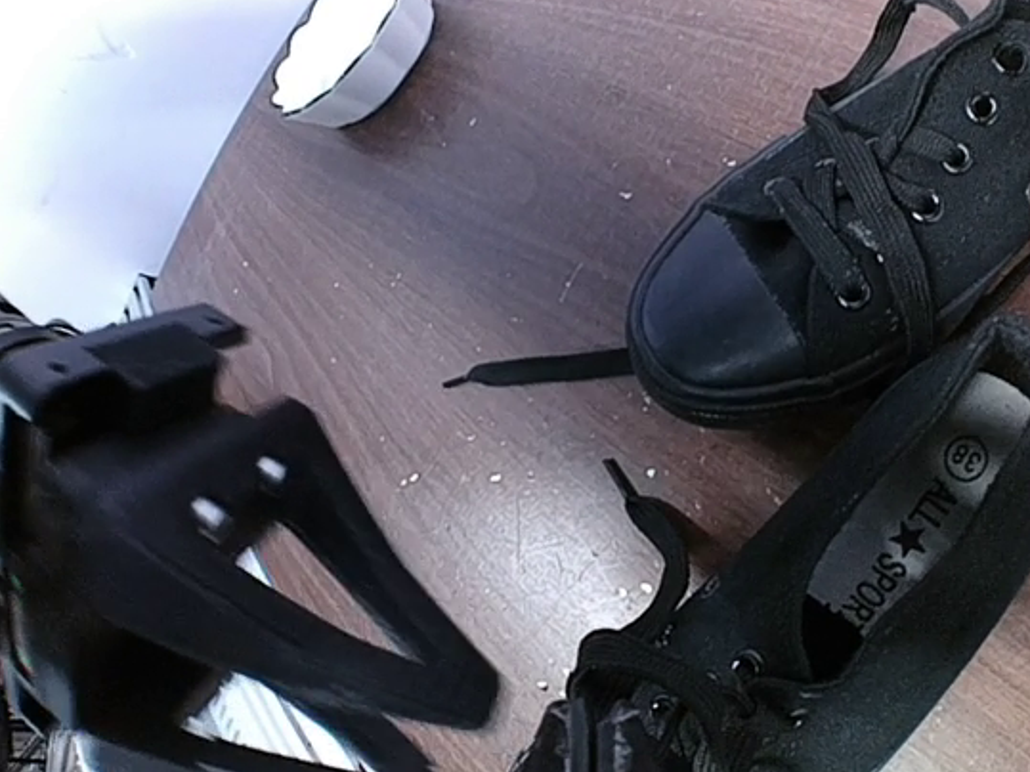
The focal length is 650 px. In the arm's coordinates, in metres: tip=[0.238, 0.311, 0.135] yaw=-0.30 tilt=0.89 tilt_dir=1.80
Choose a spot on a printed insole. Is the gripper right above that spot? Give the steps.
Printed insole: pixel (910, 518)
Spot straight below the gripper: (731, 674)
Error right in the picture ≈ 0.042 m
Error up in the picture ≈ 0.036 m
Picture right, in the arm's axes = (cos(yaw), sin(yaw)) = (cos(-0.30), sin(-0.30)) = (0.955, -0.296)
Picture up, in the arm's axes = (-sin(yaw), cos(yaw)) = (0.296, 0.955)
Move = error right × picture right + error up × picture up = 0.042 × (0.955, -0.296) + 0.036 × (0.296, 0.955) = (0.051, 0.022) m
Goal = tip + move = (0.238, 0.311) + (0.051, 0.022) = (0.289, 0.333) m
Length of the move = √(0.051² + 0.022²) = 0.056 m
Lined up (within 0.02 m)? 0.056 ≥ 0.02, so no
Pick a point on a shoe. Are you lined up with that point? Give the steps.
Shoe: pixel (885, 222)
Spot straight below the gripper: (731, 674)
Error right in the picture ≈ 0.050 m
Error up in the picture ≈ 0.111 m
Picture right, in the arm's axes = (cos(yaw), sin(yaw)) = (cos(-0.30), sin(-0.30)) = (0.955, -0.296)
Picture up, in the arm's axes = (-sin(yaw), cos(yaw)) = (0.296, 0.955)
Move = error right × picture right + error up × picture up = 0.050 × (0.955, -0.296) + 0.111 × (0.296, 0.955) = (0.081, 0.091) m
Goal = tip + move = (0.238, 0.311) + (0.081, 0.091) = (0.319, 0.402) m
Length of the move = √(0.081² + 0.091²) = 0.122 m
Lined up (within 0.02 m)? 0.122 ≥ 0.02, so no
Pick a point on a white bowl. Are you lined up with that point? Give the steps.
White bowl: pixel (364, 35)
Spot straight below the gripper: (731, 674)
Error right in the picture ≈ -0.209 m
Error up in the picture ≈ 0.349 m
Picture right, in the arm's axes = (cos(yaw), sin(yaw)) = (cos(-0.30), sin(-0.30)) = (0.955, -0.296)
Picture up, in the arm's axes = (-sin(yaw), cos(yaw)) = (0.296, 0.955)
Move = error right × picture right + error up × picture up = -0.209 × (0.955, -0.296) + 0.349 × (0.296, 0.955) = (-0.096, 0.395) m
Goal = tip + move = (0.238, 0.311) + (-0.096, 0.395) = (0.142, 0.706) m
Length of the move = √((-0.096)² + 0.395²) = 0.406 m
Lined up (within 0.02 m)? 0.406 ≥ 0.02, so no
